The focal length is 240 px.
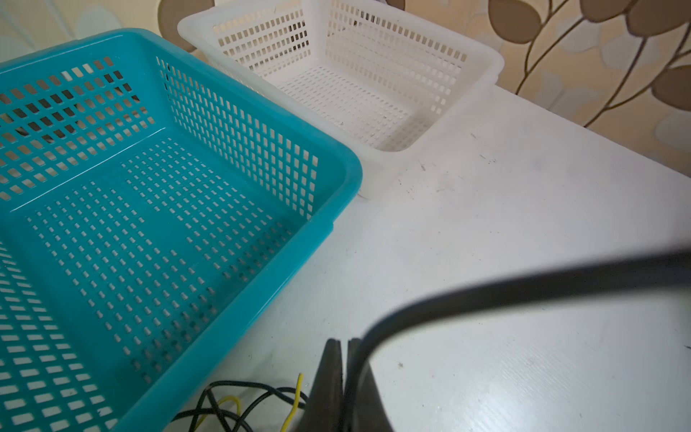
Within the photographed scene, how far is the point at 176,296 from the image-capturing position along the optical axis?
0.227 metres

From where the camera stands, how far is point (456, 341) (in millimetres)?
223

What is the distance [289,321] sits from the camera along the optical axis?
223 millimetres

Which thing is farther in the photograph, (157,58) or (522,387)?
(157,58)

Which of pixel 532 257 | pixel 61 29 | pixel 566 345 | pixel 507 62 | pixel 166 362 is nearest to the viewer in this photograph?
pixel 166 362

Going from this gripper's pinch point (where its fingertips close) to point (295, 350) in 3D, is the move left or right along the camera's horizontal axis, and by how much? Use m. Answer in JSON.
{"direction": "left", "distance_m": 0.043}

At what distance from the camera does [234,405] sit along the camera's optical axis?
189 mm

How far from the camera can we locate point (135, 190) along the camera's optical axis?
0.942 feet

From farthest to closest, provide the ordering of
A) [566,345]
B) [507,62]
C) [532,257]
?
[507,62] → [532,257] → [566,345]

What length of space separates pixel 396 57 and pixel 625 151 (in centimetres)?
39.1

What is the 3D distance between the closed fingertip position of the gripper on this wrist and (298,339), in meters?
0.139

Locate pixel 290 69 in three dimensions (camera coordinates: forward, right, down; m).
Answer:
(0.431, -0.097, -0.245)

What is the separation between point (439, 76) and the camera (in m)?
0.352

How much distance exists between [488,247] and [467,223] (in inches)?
1.32

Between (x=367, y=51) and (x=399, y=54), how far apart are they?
0.059 metres

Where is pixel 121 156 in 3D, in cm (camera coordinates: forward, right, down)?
(31.2, -29.1, -7.1)

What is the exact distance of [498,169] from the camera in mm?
345

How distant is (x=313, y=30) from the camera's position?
1.419 feet

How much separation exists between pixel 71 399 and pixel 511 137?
55.2 centimetres

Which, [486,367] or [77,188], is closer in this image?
[486,367]

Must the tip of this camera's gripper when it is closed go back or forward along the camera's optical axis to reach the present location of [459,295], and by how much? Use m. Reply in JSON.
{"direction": "back", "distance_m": 0.040}

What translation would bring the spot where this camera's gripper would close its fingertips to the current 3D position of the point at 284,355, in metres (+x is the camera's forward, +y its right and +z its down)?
(0.115, -0.052, 0.062)

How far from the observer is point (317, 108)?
0.383 m

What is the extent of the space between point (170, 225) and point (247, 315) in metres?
0.202

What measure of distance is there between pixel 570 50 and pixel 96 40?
2.289 ft

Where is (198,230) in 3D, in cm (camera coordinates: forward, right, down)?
(26.4, -16.1, 1.6)

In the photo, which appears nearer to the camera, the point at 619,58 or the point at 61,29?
the point at 61,29
